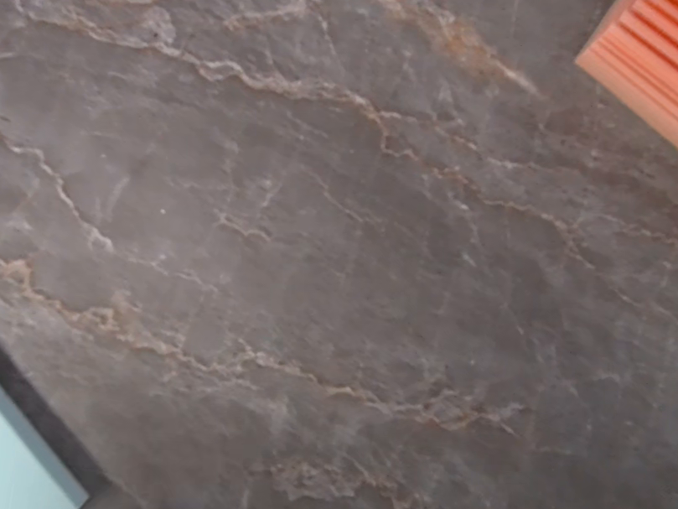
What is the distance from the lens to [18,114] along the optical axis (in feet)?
0.444

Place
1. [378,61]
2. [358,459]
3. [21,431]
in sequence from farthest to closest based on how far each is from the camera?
[378,61] → [358,459] → [21,431]

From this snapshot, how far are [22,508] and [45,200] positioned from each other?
0.226 feet

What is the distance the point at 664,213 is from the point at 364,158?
0.085 meters

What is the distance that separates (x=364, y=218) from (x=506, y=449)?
66 mm

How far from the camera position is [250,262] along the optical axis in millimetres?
143

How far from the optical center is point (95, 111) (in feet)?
0.462

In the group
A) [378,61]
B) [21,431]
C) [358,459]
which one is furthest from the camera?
[378,61]

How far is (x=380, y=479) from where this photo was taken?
0.457 feet

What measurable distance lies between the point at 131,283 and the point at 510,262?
99mm

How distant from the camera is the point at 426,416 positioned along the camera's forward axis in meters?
0.146

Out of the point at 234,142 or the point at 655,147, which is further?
the point at 655,147

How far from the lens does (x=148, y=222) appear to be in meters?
0.138

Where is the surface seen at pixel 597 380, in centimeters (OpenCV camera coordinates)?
(6.6, 3.2, 16.0)

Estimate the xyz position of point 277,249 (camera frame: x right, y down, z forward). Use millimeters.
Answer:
(-16, -1, 145)

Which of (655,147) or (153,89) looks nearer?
(153,89)

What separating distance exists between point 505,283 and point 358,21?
7.7 cm

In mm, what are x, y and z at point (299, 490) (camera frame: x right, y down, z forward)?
(-10, 54, 133)

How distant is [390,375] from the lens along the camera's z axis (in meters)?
0.146

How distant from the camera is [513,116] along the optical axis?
17.1 cm

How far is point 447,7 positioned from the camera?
17.3 centimetres

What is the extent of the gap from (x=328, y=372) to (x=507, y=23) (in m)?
0.104

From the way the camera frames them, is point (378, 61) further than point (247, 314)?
Yes
